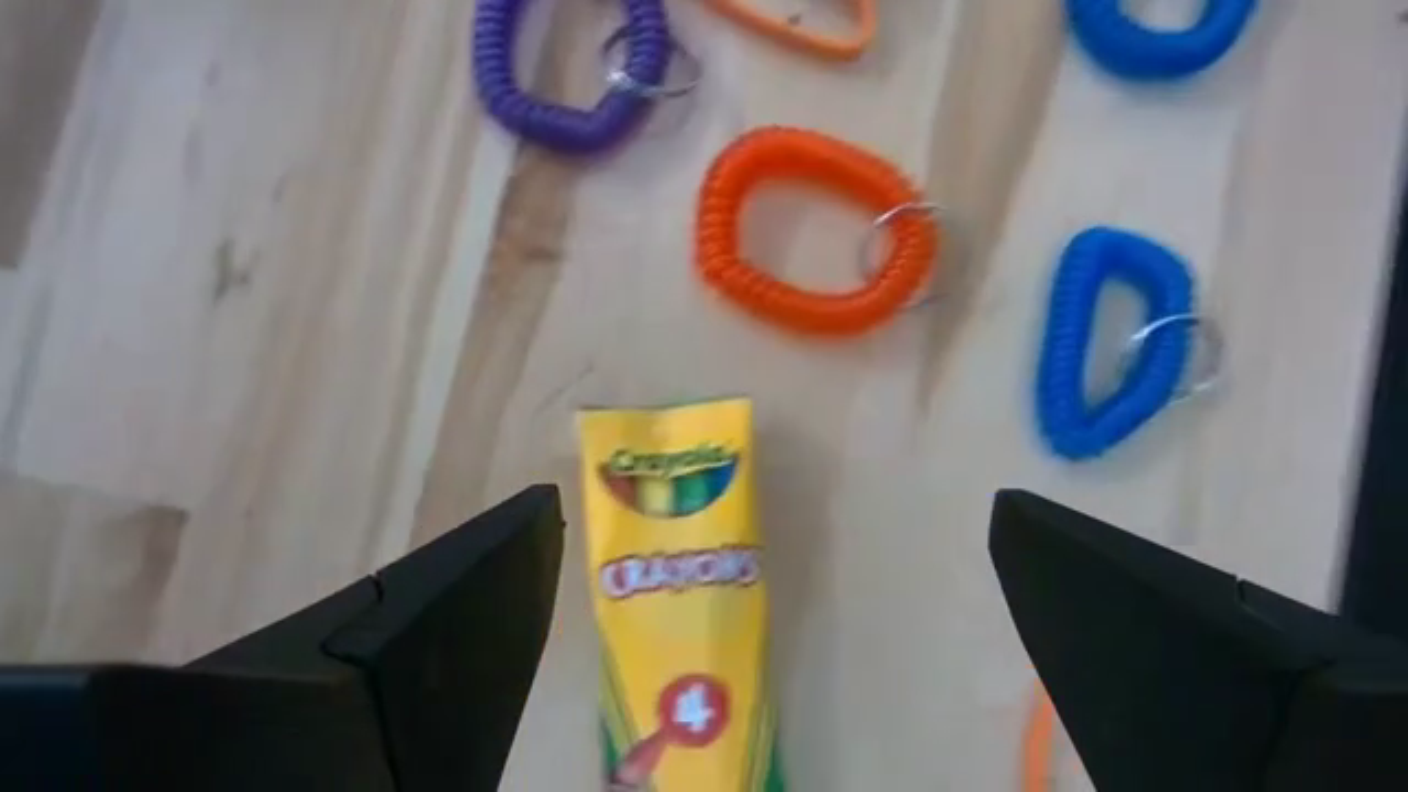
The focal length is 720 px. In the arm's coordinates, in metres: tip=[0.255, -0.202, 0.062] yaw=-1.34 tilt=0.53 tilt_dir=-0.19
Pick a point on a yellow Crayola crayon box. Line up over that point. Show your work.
Yellow Crayola crayon box: at (667, 458)
Spot straight below the gripper: (720, 518)
Error right in the image ≈ -0.011 m
Error up in the image ≈ 0.012 m
Image right, in the arm's axes = (cos(yaw), sin(yaw)) = (cos(-1.34), sin(-1.34)) = (0.229, -0.973)
Image up, in the arm's axes = (-sin(yaw), cos(yaw)) = (0.973, 0.229)
Move = error right × image right + error up × image up = -0.011 × (0.229, -0.973) + 0.012 × (0.973, 0.229) = (0.009, 0.013) m
New position = tip + move = (0.255, -0.202) + (0.009, 0.013) = (0.264, -0.189) m
Length of the move = √(0.009² + 0.013²) = 0.016 m
Lined up before moving (within 0.02 m)? 0.016 < 0.02, so yes
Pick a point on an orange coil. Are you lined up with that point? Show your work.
Orange coil: at (775, 155)
Spot straight below the gripper: (720, 518)
Error right in the image ≈ 0.014 m
Error up in the image ≈ 0.080 m
Image right, in the arm's axes = (cos(yaw), sin(yaw)) = (cos(-1.34), sin(-1.34)) = (0.229, -0.973)
Image up, in the arm's axes = (-sin(yaw), cos(yaw)) = (0.973, 0.229)
Move = error right × image right + error up × image up = 0.014 × (0.229, -0.973) + 0.080 × (0.973, 0.229) = (0.081, 0.005) m
New position = tip + move = (0.255, -0.202) + (0.081, 0.005) = (0.336, -0.197) m
Length of the move = √(0.081² + 0.005²) = 0.081 m
Lined up (within 0.02 m)? 0.081 ≥ 0.02, so no
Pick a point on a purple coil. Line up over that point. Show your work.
Purple coil: at (575, 130)
Spot straight below the gripper: (720, 518)
Error right in the image ≈ -0.030 m
Error up in the image ≈ 0.082 m
Image right, in the arm's axes = (cos(yaw), sin(yaw)) = (cos(-1.34), sin(-1.34)) = (0.229, -0.973)
Image up, in the arm's axes = (-sin(yaw), cos(yaw)) = (0.973, 0.229)
Move = error right × image right + error up × image up = -0.030 × (0.229, -0.973) + 0.082 × (0.973, 0.229) = (0.073, 0.048) m
New position = tip + move = (0.255, -0.202) + (0.073, 0.048) = (0.328, -0.154) m
Length of the move = √(0.073² + 0.048²) = 0.087 m
Lined up before moving (within 0.02 m)? 0.087 ≥ 0.02, so no
